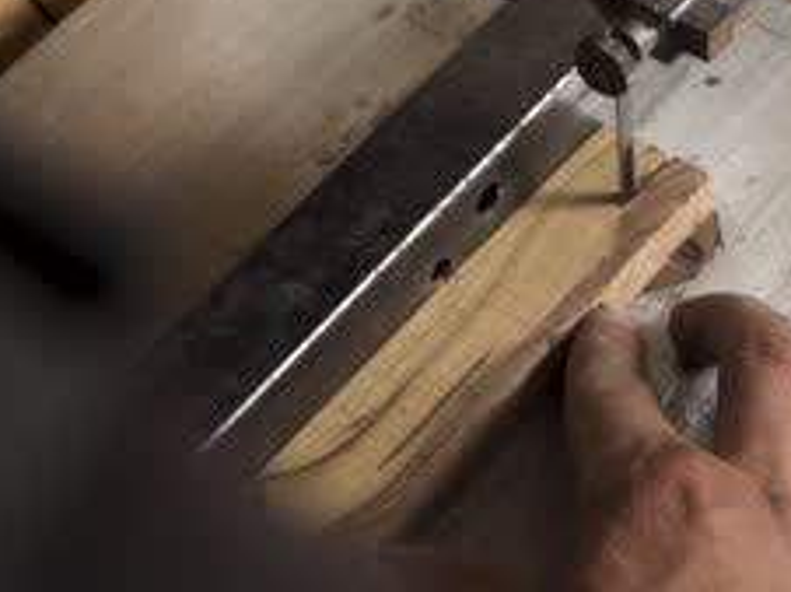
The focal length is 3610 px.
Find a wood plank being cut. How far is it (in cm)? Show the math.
Pixel: (484, 341)
Edges: (295, 520), (684, 162)
Span in pixels = √((684 − 295)² + (520 − 162)²) = 529 px
Real span ≈ 18.0 cm
Distance from the camera = focal length × real span ÷ span in pixels = 3610 × 18.0 ÷ 529 = 122.8 cm
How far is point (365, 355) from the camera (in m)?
1.221
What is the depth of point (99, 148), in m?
1.306
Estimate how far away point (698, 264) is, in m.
1.281
